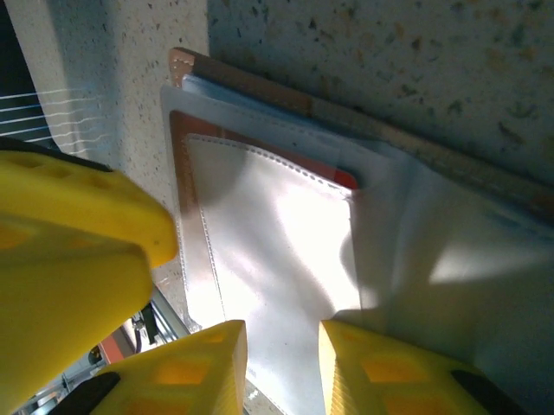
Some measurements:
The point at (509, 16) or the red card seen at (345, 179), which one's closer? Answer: That would be the point at (509, 16).
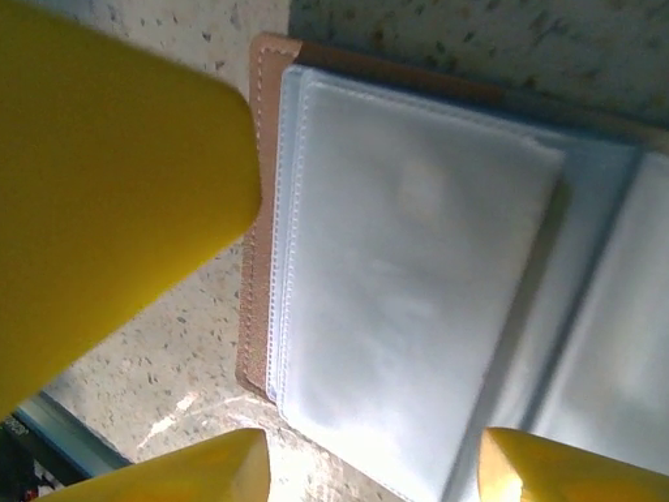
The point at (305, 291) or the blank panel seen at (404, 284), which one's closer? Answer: That would be the blank panel seen at (404, 284).
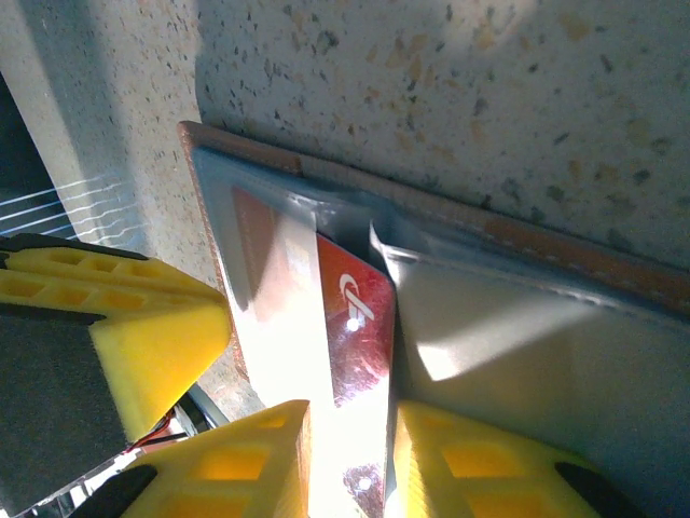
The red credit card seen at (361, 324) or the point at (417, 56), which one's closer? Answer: That would be the point at (417, 56).
